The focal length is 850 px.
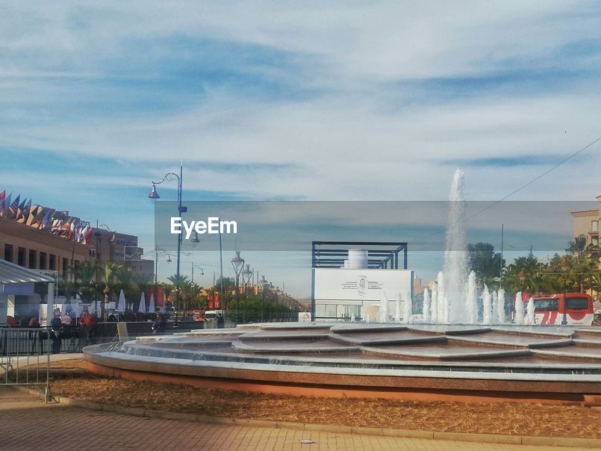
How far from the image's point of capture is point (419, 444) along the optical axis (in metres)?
10.1

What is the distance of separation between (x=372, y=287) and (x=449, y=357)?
27.5 metres

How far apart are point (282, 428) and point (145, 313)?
40.4 metres

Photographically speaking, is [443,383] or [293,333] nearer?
[443,383]

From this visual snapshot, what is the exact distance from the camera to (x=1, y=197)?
60.7m

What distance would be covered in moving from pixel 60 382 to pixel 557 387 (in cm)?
923

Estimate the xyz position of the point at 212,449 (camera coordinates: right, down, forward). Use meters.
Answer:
(-1.00, 2.54, 9.55)

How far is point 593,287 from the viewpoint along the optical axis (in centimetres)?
6682

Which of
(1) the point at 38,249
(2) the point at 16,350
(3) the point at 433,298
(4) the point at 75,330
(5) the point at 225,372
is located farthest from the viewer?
(1) the point at 38,249

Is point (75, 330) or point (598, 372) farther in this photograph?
point (75, 330)

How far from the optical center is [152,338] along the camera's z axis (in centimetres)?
2029

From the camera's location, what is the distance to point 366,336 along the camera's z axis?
689 inches

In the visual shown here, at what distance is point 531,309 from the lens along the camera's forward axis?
44.9 m

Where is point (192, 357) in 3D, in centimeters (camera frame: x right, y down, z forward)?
(-200, 246, 1575)

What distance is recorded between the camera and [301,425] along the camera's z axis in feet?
36.2

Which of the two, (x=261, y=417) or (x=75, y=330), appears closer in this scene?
(x=261, y=417)

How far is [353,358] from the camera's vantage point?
14.4 meters

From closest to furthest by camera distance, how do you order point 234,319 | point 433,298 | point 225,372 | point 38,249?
point 225,372 → point 433,298 → point 234,319 → point 38,249

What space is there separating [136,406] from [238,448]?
337 cm

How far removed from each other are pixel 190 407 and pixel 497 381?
15.0 ft

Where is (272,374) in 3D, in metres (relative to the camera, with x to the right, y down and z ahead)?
(-0.45, 2.38, 13.51)

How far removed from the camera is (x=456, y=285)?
3633 cm

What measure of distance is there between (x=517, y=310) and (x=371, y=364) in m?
29.9
